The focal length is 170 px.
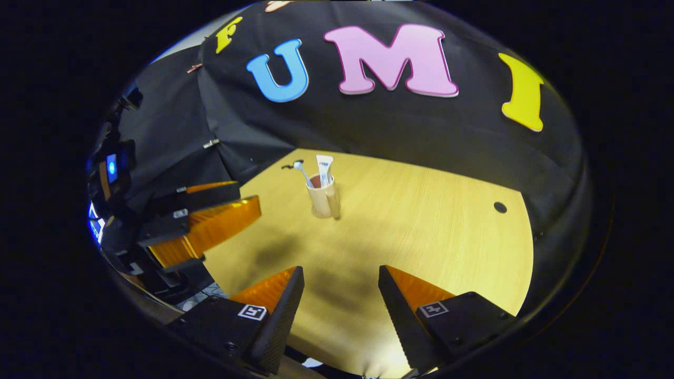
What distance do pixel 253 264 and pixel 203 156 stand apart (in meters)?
0.823

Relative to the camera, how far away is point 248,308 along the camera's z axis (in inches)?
2.51

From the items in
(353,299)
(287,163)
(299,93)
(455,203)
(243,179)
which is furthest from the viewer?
(243,179)

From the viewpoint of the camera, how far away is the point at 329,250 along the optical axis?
0.382 m

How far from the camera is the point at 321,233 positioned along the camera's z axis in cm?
42.9

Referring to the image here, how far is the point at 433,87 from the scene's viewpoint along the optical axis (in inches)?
12.03

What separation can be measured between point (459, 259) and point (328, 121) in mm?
671

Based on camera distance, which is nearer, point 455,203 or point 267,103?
point 455,203

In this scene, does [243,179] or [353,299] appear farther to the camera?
[243,179]

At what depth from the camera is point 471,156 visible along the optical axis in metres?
0.402

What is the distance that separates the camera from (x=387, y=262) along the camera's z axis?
0.327 metres

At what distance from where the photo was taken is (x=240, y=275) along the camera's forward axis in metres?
0.346

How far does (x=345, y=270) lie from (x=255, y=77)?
0.849 m

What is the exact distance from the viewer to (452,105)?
0.316 meters

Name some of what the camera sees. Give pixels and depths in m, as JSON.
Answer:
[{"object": "loaded cup", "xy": [323, 196], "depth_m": 0.428}, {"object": "bare wooden desktop", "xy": [421, 220], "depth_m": 0.395}]

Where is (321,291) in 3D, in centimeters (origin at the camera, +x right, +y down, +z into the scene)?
(-3.3, 23.2, 29.8)

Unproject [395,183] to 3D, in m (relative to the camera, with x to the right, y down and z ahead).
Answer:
(0.190, -0.038, 0.532)

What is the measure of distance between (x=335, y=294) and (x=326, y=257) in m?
0.106
